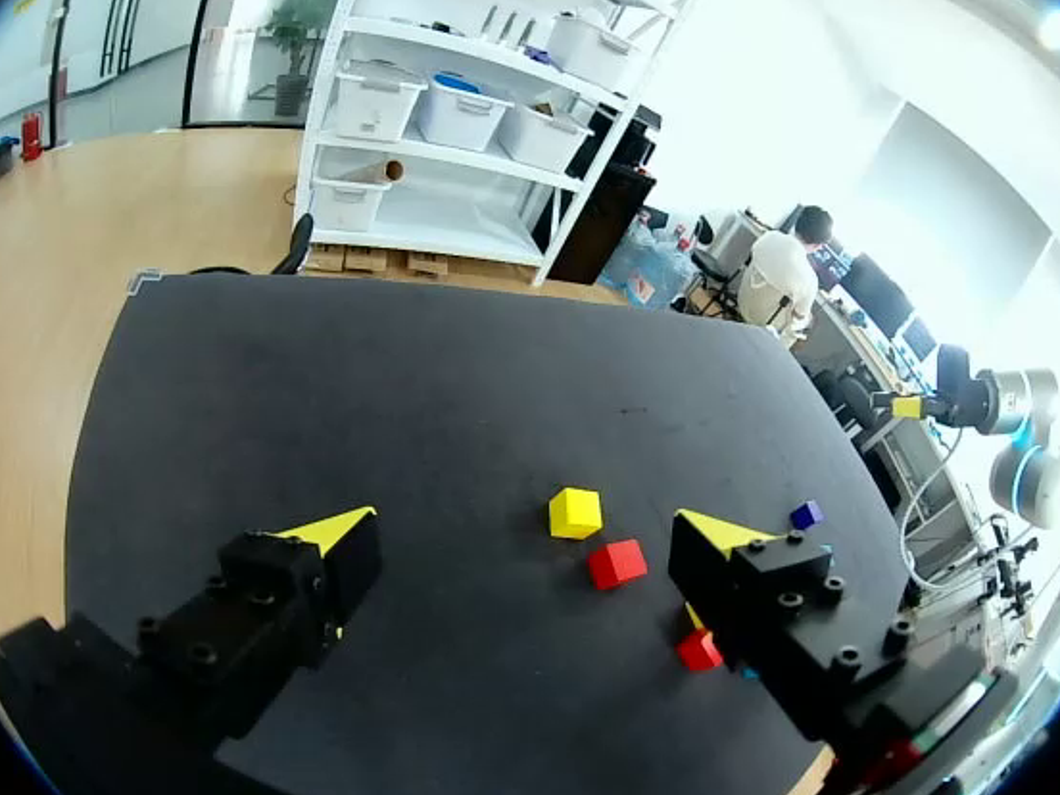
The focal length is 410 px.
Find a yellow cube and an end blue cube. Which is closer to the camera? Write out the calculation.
Yellow cube: pixel (575, 517), depth ≈ 28.7 cm
End blue cube: pixel (805, 517), depth ≈ 40.7 cm
Compare the depths: 28.7 < 40.7
Closer: yellow cube
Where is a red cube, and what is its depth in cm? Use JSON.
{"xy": [617, 561], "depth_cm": 27.2}
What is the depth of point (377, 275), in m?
1.532
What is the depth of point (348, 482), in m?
0.261
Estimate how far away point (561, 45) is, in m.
1.127
